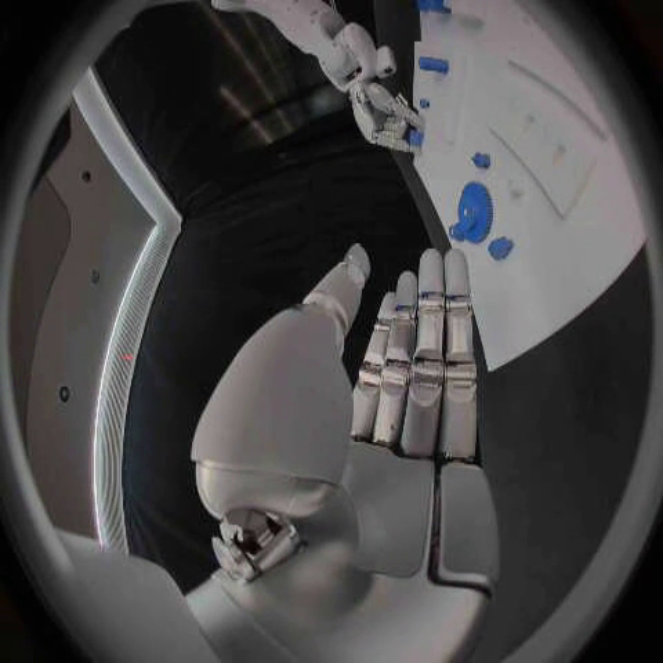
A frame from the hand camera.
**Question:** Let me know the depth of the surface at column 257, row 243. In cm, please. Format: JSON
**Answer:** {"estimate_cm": 95.3}

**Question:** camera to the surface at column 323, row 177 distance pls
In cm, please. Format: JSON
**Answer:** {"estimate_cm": 108.8}

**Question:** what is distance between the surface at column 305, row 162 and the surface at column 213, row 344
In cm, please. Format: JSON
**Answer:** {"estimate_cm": 125.2}

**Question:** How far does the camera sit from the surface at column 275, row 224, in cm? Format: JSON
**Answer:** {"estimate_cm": 98.6}

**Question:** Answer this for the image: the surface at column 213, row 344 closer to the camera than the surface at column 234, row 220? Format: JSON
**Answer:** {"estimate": true}

